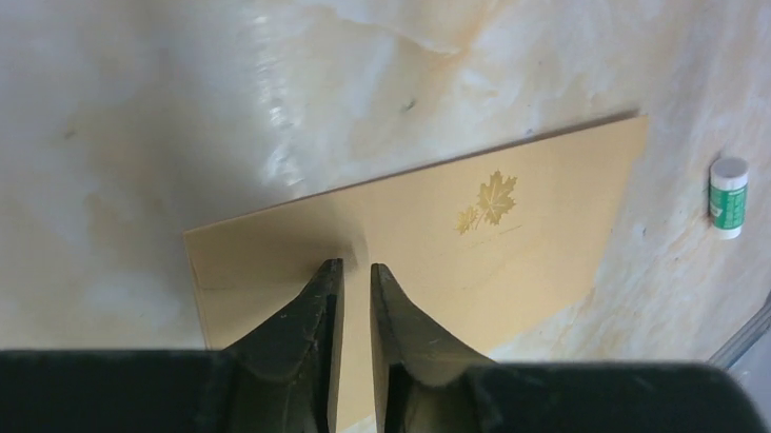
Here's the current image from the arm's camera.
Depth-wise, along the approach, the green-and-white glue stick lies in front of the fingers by 12.7 cm.
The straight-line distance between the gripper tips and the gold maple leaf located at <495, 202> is 7.3 cm.
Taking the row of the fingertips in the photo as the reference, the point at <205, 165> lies above it.
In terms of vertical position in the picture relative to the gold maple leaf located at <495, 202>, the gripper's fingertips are further down.
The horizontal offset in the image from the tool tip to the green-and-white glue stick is 24.8 cm right.
